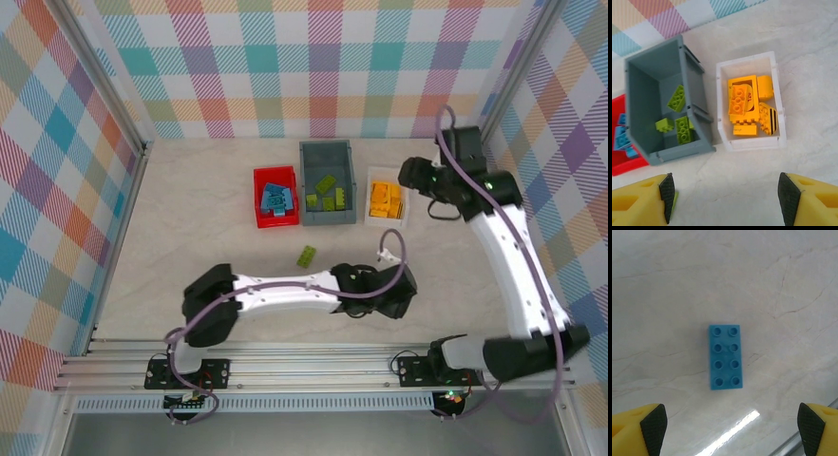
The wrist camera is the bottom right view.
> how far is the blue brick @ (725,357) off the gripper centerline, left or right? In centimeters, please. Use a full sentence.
Measured sideways from the fingers, the position of the blue brick @ (725,357) is 0.5 centimeters to the left.
